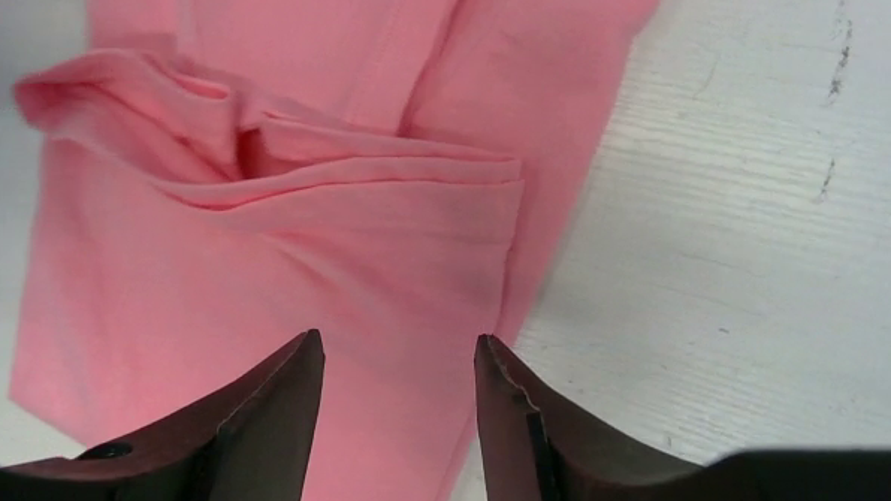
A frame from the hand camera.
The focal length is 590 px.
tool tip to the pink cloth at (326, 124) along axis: 11.6 cm
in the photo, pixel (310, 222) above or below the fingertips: above
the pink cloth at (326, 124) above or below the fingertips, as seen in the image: above
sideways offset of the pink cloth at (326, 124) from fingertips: left: 3.3 cm
